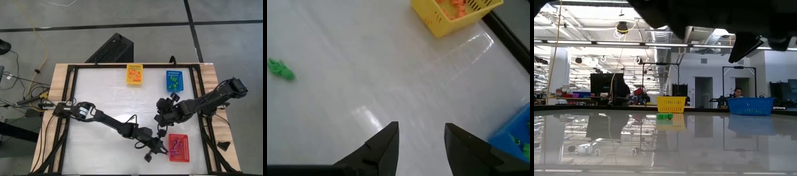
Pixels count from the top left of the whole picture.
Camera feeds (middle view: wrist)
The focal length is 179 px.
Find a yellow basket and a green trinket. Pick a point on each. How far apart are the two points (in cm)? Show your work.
Yellow basket: pixel (456, 13), depth ≈ 36.2 cm
Green trinket: pixel (279, 69), depth ≈ 22.5 cm
Gap across the image ≈ 29.9 cm
Depth gap = 36.2 − 22.5 = 13.7 cm
Straight-line distance = √(gap across the image² + depth gap²) = √(29.9² + 13.7²) = 32.9 cm
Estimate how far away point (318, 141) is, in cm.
22.0
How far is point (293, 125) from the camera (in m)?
0.22
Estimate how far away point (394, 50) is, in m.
0.30
